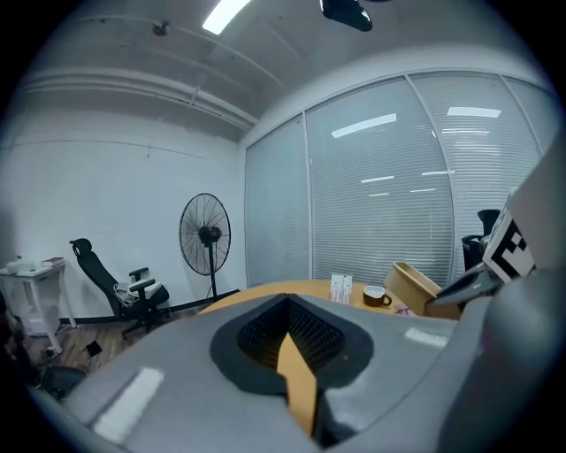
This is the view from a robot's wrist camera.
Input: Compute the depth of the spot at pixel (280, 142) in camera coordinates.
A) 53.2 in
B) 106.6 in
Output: A
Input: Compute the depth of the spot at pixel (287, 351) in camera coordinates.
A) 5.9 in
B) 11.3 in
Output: B
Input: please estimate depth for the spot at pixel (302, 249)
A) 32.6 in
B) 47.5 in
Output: B
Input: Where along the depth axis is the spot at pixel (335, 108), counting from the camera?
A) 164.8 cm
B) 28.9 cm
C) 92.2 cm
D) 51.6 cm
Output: C
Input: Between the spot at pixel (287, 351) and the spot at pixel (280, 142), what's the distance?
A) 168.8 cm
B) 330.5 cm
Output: A
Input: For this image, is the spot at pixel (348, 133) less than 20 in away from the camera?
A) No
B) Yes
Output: A
